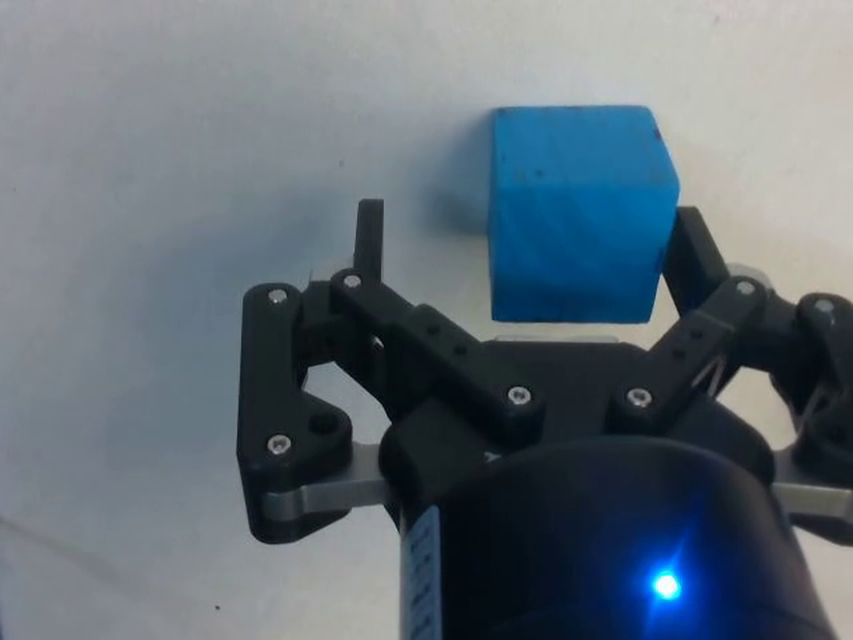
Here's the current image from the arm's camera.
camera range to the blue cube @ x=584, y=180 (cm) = 22.4
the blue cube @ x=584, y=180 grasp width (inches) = 2.0
